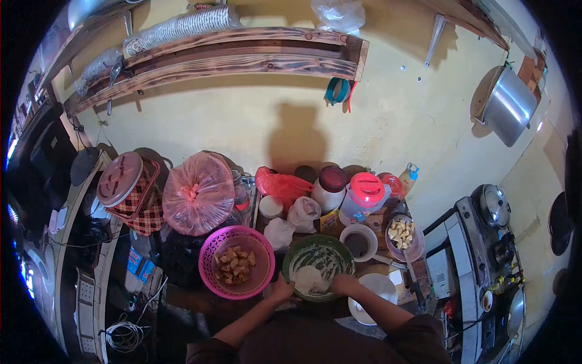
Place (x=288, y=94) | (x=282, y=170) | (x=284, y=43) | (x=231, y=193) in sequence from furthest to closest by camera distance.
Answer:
(x=282, y=170), (x=231, y=193), (x=288, y=94), (x=284, y=43)

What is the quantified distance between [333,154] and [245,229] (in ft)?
1.472

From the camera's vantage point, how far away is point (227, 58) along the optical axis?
28.1cm

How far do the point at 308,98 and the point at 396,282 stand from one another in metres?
0.763

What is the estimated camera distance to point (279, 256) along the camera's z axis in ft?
1.906

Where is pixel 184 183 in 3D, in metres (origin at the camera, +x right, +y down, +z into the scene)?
(-0.391, 0.022, 0.583)

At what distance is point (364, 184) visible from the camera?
0.598 meters

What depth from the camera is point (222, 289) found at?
508 mm

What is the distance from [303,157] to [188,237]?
1.791 feet

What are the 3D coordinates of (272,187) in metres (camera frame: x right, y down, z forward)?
(-0.079, 0.035, 0.676)

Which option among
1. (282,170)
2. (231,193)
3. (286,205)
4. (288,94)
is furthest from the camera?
(282,170)

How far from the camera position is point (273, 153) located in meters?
0.756

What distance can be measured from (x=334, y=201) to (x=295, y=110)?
1.216 ft

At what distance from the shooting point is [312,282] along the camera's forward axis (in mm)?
590

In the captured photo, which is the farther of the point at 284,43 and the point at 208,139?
the point at 208,139

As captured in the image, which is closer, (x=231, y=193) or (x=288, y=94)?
(x=288, y=94)

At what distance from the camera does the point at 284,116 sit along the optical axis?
61.7 centimetres

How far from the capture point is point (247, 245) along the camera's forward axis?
63.5 cm

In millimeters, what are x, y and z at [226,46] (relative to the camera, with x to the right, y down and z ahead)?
(-189, -363, 402)

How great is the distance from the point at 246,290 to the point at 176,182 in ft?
1.471

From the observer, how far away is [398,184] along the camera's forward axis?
0.754 m

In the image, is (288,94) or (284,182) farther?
(284,182)

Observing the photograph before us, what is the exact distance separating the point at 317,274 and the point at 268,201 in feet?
1.084
